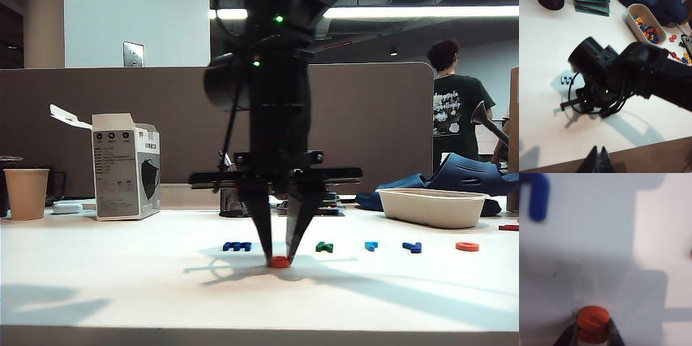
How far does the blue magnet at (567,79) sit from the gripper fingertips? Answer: 39.9cm
